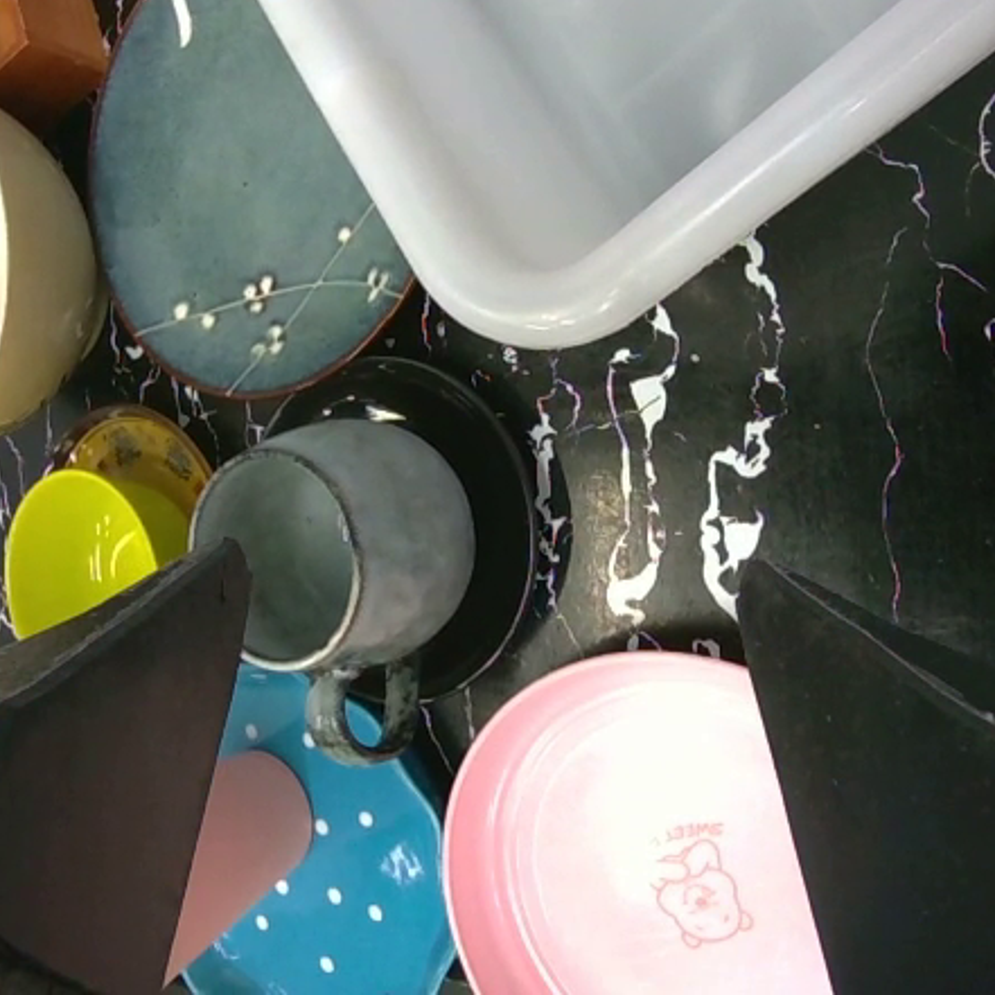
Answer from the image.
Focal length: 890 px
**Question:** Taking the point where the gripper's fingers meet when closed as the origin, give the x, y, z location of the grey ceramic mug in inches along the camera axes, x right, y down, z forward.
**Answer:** (-1.9, -0.1, 5.7)

